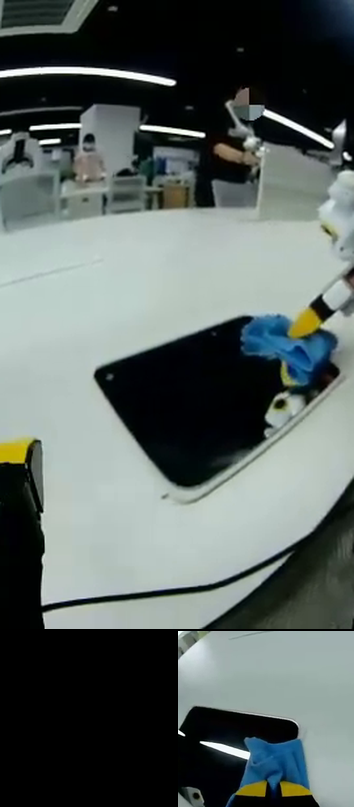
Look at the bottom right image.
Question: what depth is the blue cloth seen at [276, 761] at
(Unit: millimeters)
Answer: 114 mm

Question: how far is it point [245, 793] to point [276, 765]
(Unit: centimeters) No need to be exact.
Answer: 4 cm

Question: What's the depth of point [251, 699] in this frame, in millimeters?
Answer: 216 mm

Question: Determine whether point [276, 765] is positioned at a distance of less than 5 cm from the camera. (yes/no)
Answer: No

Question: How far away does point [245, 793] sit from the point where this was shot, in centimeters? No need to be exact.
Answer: 8 cm

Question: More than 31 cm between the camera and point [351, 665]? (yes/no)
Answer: No

